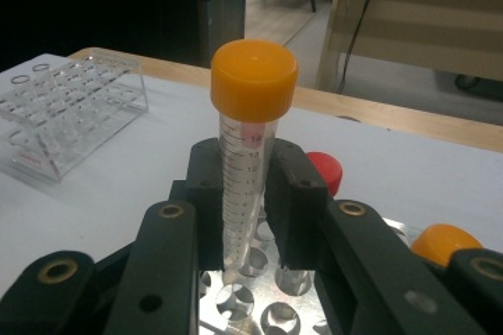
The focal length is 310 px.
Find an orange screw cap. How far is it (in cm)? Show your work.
Pixel: (253, 63)
Edges: (254, 39), (254, 122)
Size in the image = 122 - 39 = 83 px
True size ≈ 1.8 cm
Depth = focal length · true size / size in the image = 310 · 1.8 / 83 = 6.7 cm
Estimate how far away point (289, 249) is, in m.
0.08
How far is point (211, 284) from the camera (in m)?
0.16
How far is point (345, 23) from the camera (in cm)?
133.7
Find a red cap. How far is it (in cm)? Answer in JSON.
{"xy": [327, 166], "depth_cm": 13.0}
